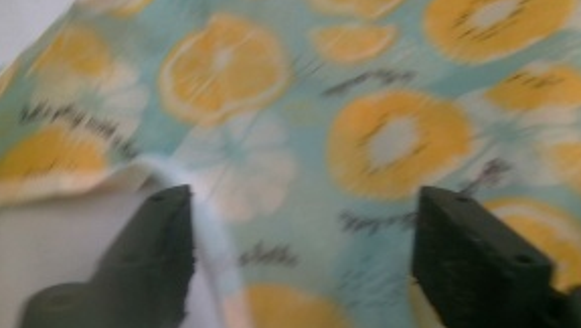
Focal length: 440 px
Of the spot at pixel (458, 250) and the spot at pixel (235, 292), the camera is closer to the spot at pixel (458, 250).
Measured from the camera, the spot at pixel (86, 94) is 18.5 cm away.
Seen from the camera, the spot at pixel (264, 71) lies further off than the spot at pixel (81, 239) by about 3.3 cm.
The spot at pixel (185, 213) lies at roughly 9.4 cm from the camera.
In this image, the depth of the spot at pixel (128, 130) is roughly 17.8 cm.
